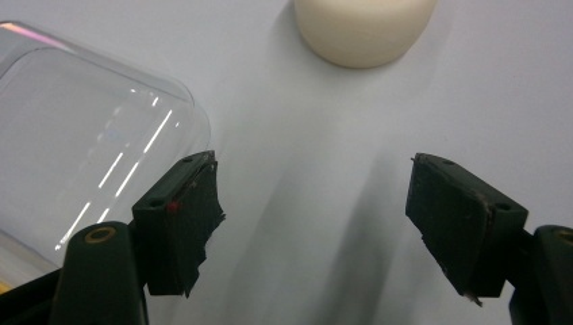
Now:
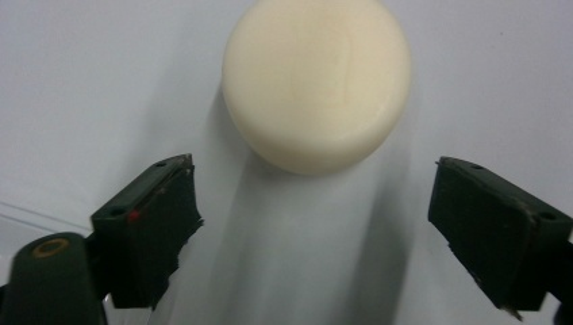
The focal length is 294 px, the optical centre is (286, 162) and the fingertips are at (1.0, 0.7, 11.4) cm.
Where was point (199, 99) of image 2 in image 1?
[270, 9]
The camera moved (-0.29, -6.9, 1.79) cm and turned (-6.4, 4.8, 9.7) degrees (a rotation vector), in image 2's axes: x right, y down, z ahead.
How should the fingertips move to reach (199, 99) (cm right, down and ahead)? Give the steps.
Same point in image 1: (270, 9)
Lens distortion: small
Corrected for the turn = (270, 9) rotated by (6.4, -4.8, -9.7) degrees = (213, -30)
Disparity in y = -30 - 99 = -129 px
Pixels from centre = -30 - 162 = -192 px
Depth = (focal length * move down - pixels from centre * move ahead) / disparity = (294 * (-6.9) - (-192) * 1.79) / (-129) = (-2028.6 - (-343.68)) / (-129) = -1684.92 / (-129) = 13.1 cm
Right of the camera = (x - centre x) * depth / focal length = (199 - 286) * 13.1 / 294 = -3.9 cm
Down from the camera = (y - centre y) * depth / focal length = (99 - 162) * 13.1 / 294 = -2.8 cm
Offset = (right, down, depth) - fingertips = (-3.9, -2.8, 13.1) - (1.0, 0.7, 11.4) = (-4.9, -3.5, 1.7) cm
Between the fingers? no
